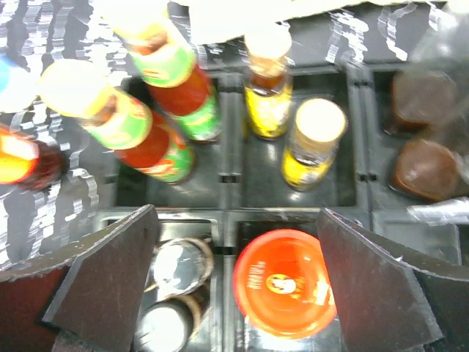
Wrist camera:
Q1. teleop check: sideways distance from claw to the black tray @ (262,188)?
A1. right by 31 millimeters

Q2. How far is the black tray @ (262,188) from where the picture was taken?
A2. about 332 millimeters

